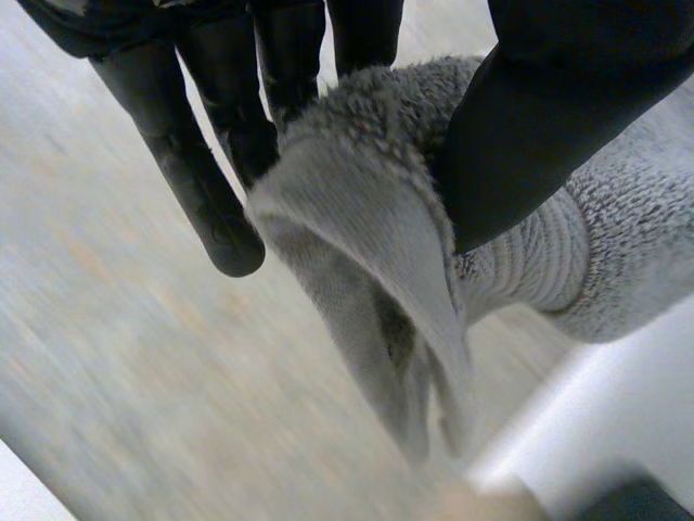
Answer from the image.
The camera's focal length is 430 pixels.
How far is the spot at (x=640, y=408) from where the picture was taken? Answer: 0.456 metres.
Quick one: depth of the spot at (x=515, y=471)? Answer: 0.540 metres.
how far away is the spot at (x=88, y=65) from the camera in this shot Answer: 0.604 metres.
